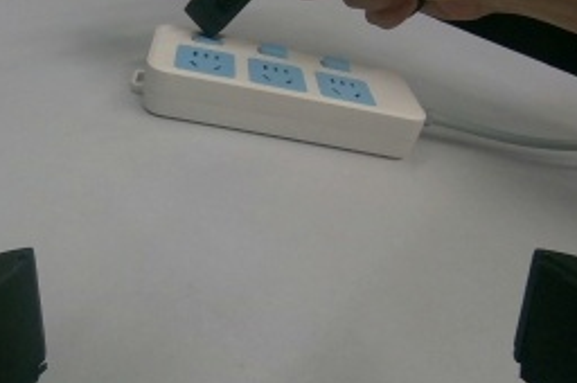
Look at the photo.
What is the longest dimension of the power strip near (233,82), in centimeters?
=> 16.2 centimeters.
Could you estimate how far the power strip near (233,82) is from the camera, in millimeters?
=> 268 millimeters.
